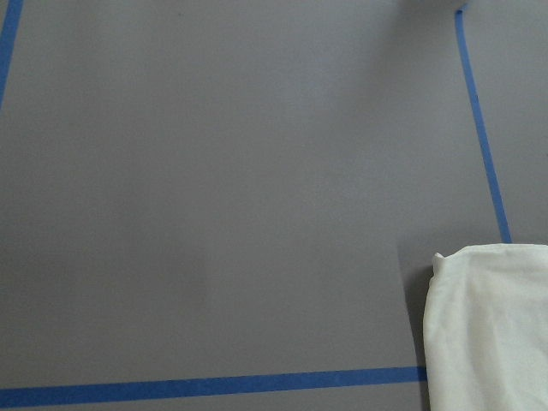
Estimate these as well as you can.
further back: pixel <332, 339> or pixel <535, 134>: pixel <535, 134>
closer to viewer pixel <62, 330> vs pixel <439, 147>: pixel <62, 330>
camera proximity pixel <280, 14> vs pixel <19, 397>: pixel <19, 397>
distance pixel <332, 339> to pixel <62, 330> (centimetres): 17.0
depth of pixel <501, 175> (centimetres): 35.8
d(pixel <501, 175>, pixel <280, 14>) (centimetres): 24.5
